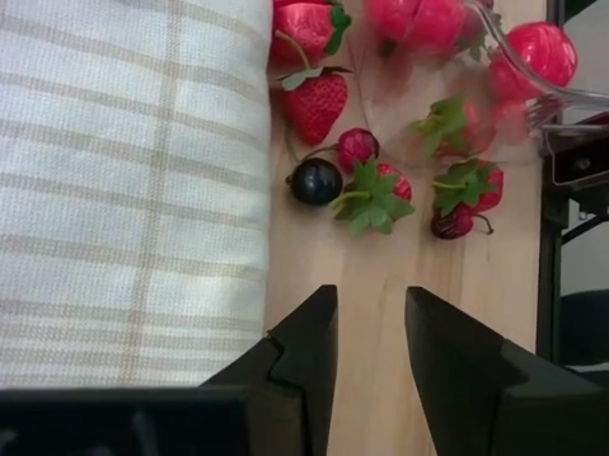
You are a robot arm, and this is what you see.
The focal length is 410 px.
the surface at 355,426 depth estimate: 20 cm.
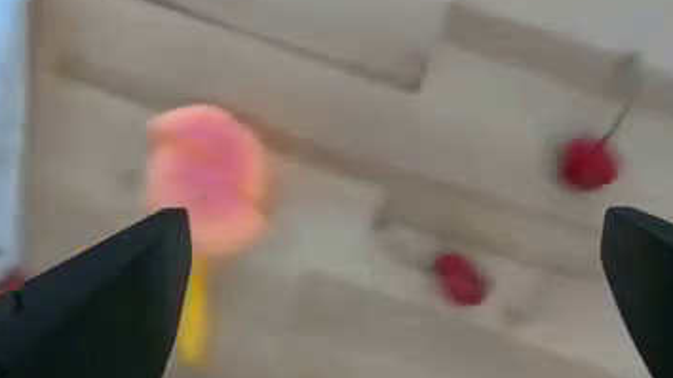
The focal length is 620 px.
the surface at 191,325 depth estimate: 28 cm.
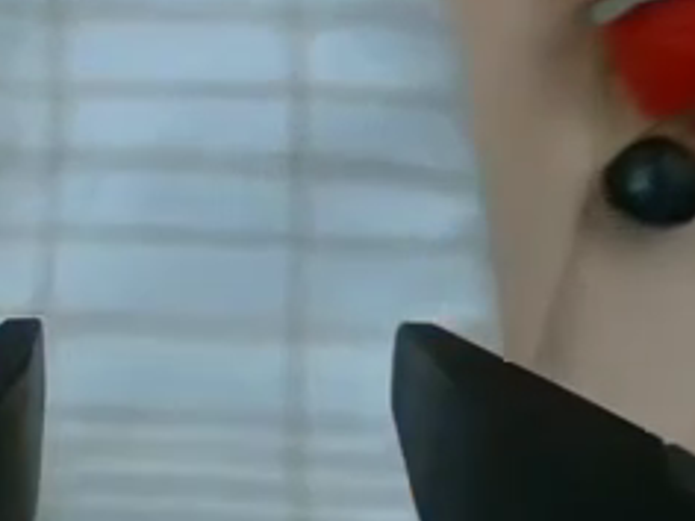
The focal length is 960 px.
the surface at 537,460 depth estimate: 8 cm.
